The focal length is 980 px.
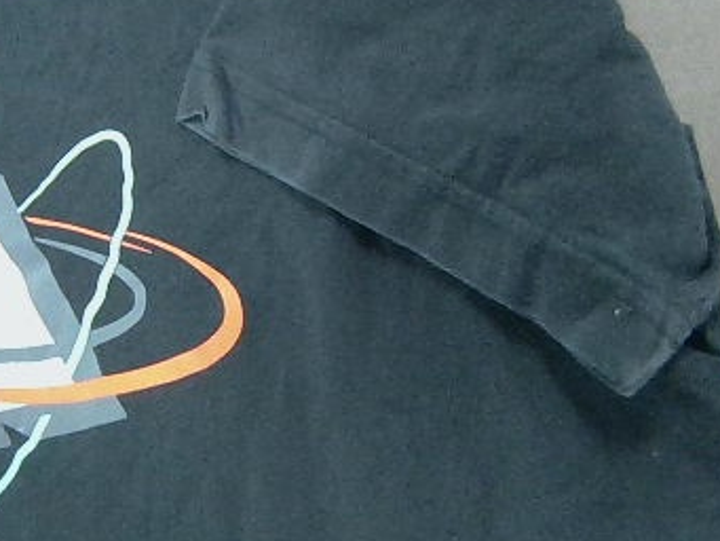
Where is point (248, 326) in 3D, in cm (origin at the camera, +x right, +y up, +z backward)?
(-3.7, -1.8, -31.8)

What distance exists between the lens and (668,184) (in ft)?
0.82

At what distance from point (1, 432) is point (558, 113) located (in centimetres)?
22.9

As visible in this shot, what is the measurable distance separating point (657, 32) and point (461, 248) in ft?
0.27

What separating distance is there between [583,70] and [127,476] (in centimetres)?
19.6

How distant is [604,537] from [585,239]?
8.0 cm

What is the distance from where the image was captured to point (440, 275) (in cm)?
29.2

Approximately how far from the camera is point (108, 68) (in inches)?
14.19

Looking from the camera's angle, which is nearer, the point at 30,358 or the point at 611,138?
the point at 611,138

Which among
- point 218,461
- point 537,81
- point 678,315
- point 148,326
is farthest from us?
point 148,326

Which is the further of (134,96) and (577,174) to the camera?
(134,96)

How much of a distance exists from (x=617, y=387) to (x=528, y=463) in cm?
3.9

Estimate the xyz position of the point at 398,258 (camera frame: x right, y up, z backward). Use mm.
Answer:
(12, 3, -300)

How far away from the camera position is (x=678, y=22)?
279 mm

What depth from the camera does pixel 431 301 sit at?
0.29 meters

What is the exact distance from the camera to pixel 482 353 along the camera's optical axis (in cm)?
28.3

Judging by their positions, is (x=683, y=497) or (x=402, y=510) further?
(x=402, y=510)

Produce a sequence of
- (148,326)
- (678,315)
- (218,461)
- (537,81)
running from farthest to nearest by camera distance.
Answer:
1. (148,326)
2. (218,461)
3. (537,81)
4. (678,315)

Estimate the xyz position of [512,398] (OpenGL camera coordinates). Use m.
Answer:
(0.043, -0.036, -0.277)

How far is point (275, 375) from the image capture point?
311 millimetres

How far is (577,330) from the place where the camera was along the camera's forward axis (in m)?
0.26

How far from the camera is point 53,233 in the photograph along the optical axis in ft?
1.18

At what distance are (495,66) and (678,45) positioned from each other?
0.168 feet
